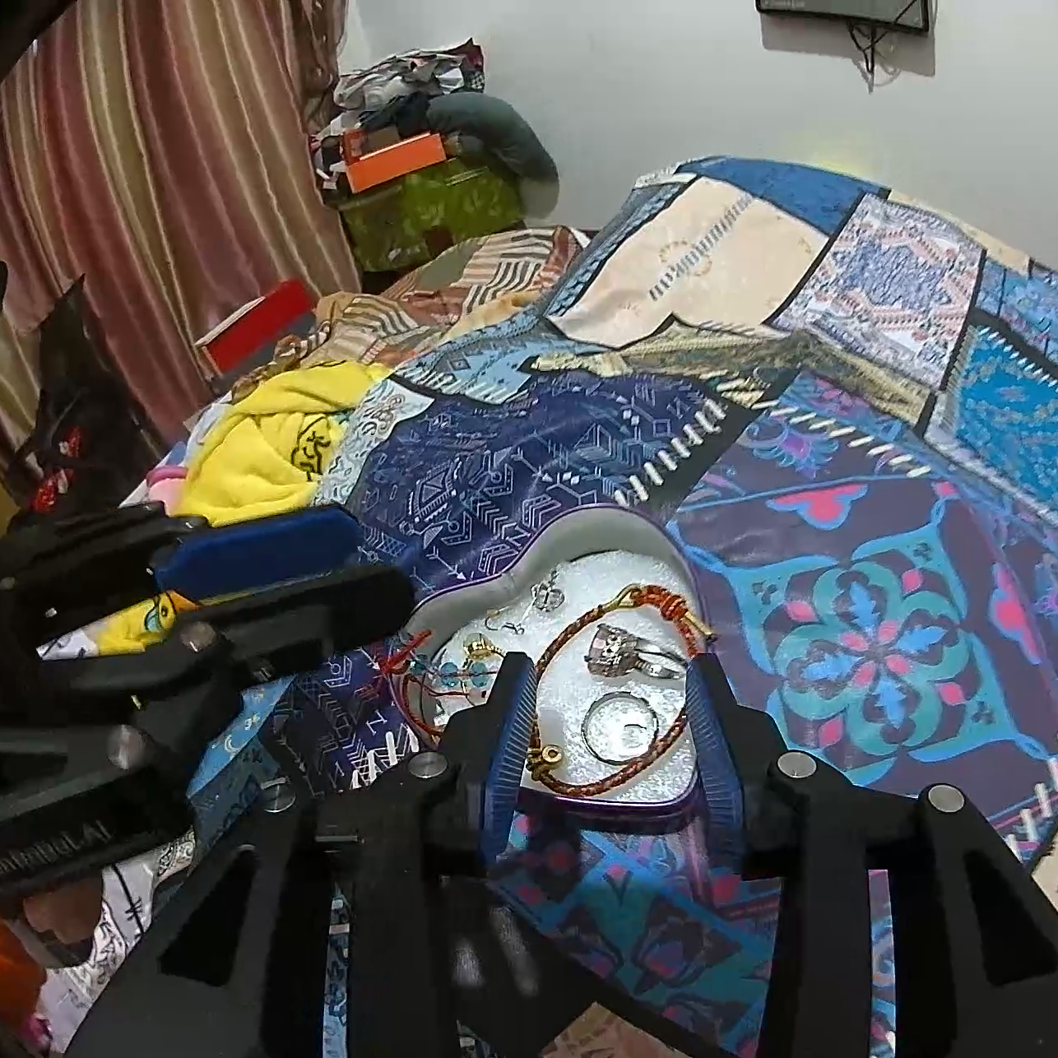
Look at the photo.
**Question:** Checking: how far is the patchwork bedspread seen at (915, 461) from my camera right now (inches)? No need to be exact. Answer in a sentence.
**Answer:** The patchwork bedspread seen at (915, 461) is at a depth of 8 in.

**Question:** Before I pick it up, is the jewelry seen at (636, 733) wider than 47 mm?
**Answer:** no

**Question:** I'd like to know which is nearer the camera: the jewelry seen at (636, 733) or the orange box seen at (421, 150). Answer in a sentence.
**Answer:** Of the jewelry seen at (636, 733) and the orange box seen at (421, 150), nearest the camera position is the jewelry.

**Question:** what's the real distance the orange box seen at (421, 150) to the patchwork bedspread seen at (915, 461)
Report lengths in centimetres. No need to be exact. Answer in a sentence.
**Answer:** The orange box seen at (421, 150) and the patchwork bedspread seen at (915, 461) are 146 cm apart.

